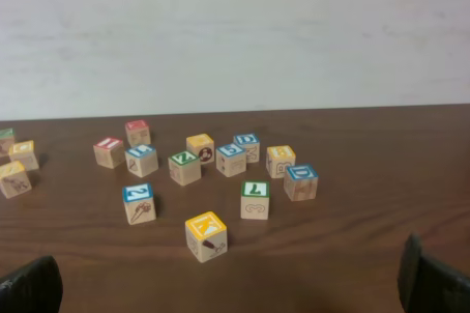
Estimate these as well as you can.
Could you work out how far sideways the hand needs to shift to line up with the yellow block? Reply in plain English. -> Just about 1.8 centimeters left.
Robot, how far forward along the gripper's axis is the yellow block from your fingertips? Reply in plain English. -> 17.5 centimeters.
